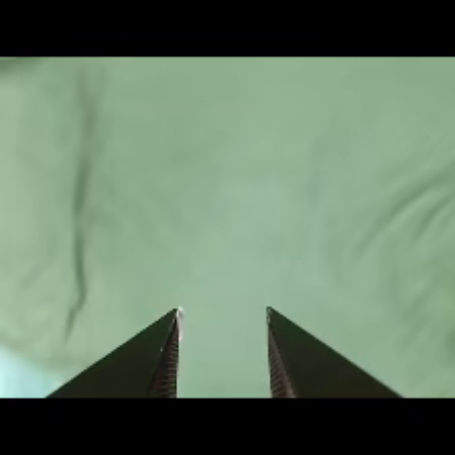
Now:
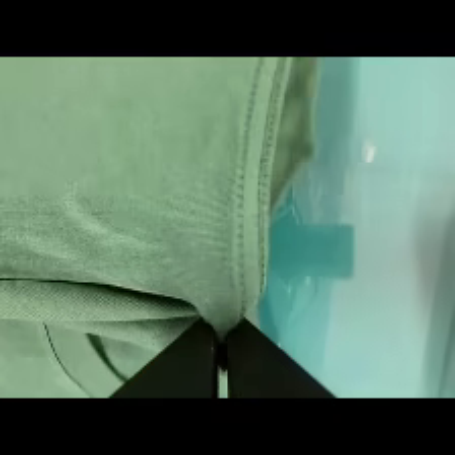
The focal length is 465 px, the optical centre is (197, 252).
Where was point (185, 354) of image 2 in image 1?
on the gripper
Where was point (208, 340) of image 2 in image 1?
on the gripper
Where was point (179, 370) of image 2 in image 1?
on the gripper
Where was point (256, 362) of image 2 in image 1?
on the gripper
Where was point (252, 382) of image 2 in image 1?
on the gripper
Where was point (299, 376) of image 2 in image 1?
on the gripper
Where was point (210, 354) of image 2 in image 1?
on the gripper
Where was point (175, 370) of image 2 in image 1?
on the gripper
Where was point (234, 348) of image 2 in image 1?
on the gripper
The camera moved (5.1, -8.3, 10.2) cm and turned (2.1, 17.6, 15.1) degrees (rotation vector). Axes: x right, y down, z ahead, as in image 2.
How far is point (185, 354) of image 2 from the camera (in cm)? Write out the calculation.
Match in image 1: it moves with the camera, so can't triangulate
Estimated depth ≈ 12.6 cm
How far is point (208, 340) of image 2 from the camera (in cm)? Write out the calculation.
Match in image 1: it moves with the camera, so can't triangulate
Estimated depth ≈ 13.5 cm
